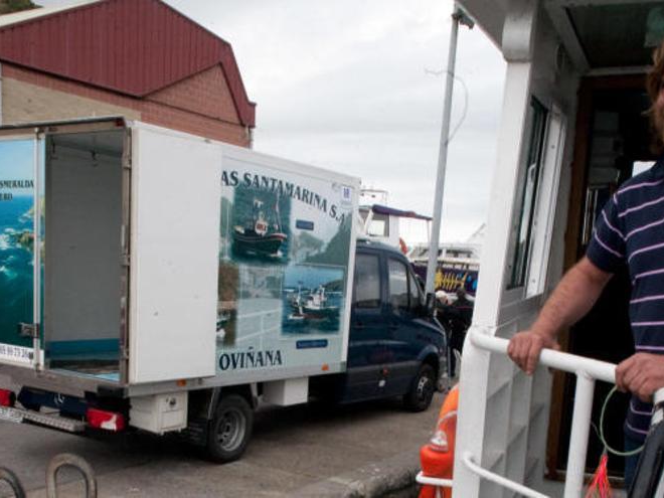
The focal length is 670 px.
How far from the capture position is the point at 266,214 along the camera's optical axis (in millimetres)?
6179

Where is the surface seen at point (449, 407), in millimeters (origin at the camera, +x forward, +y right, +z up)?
(3646, 641, -868)

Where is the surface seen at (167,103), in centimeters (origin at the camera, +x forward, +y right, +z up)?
(1781, -435, 386)

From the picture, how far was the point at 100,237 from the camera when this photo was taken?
7014 millimetres

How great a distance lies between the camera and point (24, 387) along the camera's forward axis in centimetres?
593

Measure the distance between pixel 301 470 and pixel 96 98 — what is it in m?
12.6

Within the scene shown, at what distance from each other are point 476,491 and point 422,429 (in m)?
5.58

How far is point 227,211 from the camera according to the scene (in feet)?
19.0

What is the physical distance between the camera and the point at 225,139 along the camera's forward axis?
19.9 meters

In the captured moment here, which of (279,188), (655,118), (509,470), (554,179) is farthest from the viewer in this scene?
(279,188)

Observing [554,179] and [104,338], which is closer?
[554,179]

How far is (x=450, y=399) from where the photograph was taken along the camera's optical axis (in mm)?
3734

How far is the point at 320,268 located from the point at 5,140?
312 cm

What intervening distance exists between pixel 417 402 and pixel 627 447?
656 cm

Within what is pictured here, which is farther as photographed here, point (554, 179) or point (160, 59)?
point (160, 59)

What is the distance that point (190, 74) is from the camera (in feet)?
60.4

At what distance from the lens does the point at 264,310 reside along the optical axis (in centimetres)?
624

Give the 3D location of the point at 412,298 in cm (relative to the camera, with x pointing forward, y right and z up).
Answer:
(834, 101, -62)

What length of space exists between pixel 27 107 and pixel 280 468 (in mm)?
11559

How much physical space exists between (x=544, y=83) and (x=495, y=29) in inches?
14.2

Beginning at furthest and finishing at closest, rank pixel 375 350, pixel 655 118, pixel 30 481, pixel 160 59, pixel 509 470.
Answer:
pixel 160 59, pixel 375 350, pixel 30 481, pixel 509 470, pixel 655 118

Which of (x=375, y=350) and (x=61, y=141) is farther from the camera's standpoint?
(x=375, y=350)

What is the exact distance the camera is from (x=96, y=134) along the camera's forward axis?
5.90 meters
